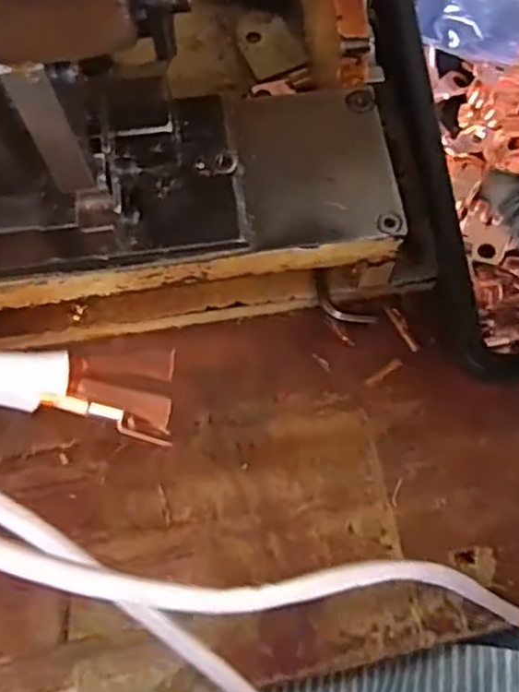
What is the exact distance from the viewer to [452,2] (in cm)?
41.5

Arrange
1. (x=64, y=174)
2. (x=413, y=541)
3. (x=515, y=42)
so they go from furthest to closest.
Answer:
(x=515, y=42) → (x=413, y=541) → (x=64, y=174)

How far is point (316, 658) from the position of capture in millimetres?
356

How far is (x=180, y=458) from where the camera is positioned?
1.248 ft

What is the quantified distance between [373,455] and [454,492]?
0.146ft

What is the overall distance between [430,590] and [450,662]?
0.213 metres

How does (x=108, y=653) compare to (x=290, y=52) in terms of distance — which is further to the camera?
(x=290, y=52)

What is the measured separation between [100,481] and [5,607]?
2.72 inches

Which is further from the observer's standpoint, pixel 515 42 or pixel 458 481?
pixel 515 42

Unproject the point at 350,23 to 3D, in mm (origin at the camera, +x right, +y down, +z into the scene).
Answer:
(46, -163, 336)

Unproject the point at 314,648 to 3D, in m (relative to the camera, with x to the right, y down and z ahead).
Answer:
(0.027, 0.141, 0.357)

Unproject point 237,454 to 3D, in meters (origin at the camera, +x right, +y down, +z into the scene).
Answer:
(-0.011, 0.055, 0.382)

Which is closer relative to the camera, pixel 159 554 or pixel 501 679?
pixel 159 554

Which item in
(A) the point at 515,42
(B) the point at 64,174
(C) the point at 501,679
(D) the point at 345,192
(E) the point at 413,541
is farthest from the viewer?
(C) the point at 501,679

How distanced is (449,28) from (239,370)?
0.252 m

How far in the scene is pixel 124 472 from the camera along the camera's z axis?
1.248 feet

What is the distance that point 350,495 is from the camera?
37.4 cm

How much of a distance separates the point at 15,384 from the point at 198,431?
0.143 meters

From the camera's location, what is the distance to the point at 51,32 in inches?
7.10

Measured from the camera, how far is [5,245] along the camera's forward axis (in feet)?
0.962

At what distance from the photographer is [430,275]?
38.7 cm

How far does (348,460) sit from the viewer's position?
1.244 feet

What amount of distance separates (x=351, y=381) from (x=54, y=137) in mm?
220
